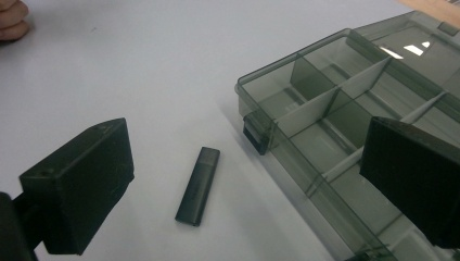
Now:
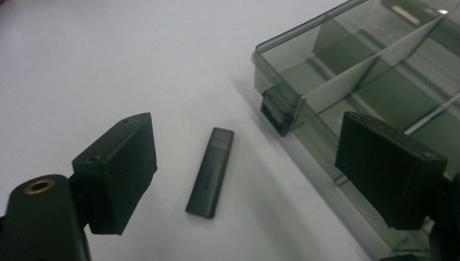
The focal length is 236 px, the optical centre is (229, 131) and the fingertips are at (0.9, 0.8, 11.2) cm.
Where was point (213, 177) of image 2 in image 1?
[200, 189]
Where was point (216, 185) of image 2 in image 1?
[202, 196]
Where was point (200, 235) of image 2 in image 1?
[187, 241]
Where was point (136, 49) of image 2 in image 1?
[137, 79]
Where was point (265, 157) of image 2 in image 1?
[246, 172]
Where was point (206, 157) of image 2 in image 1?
[195, 172]
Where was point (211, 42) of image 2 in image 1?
[202, 74]
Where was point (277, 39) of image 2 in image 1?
[256, 73]
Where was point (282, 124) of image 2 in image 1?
[260, 144]
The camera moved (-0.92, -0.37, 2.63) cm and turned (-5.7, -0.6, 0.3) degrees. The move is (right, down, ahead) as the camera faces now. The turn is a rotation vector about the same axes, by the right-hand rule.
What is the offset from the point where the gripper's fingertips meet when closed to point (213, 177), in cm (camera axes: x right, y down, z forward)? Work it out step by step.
Same point in image 1: (200, 189)
Lens distortion: small
Without the rotation = (200, 189) rotated by (5.7, 0.6, -0.3) degrees = (203, 165)
Parallax in y = 165 − 177 = -12 px
Pixels from centre = 165 − 131 = 34 px
Depth = (focal length × move down − pixels from centre × move ahead) / parallax = (236 × (-0.37) − 34 × 2.63) / (-12) = (-87.32 − 89.42) / (-12) = -176.74 / (-12) = 14.7 cm
Right of the camera = (x − centre x) × depth / focal length = (213 − 229) × 14.7 / 236 = -1.0 cm
Down from the camera = (y − centre y) × depth / focal length = (177 − 131) × 14.7 / 236 = 2.9 cm
Offset = (right, down, depth) − fingertips = (-1.0, 2.9, 14.7) − (0.9, 0.8, 11.2) = (-1.9, 2.1, 3.5) cm
Is that point where the fingertips would close? no
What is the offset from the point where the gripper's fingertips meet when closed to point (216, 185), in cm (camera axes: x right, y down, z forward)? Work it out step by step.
Same point in image 1: (202, 196)
Lens distortion: small, but the parallax is too slight for a reliable depth
Depth ≈ 15.0 cm
Right of the camera = (x − centre x) × depth / focal length = (216 − 229) × 15.0 / 236 = -0.8 cm
Down from the camera = (y − centre y) × depth / focal length = (185 − 131) × 15.0 / 236 = 3.4 cm
Offset = (right, down, depth) − fingertips = (-0.8, 3.4, 15.0) − (0.9, 0.8, 11.2) = (-1.7, 2.6, 3.8) cm
Is that point where the fingertips would close? no
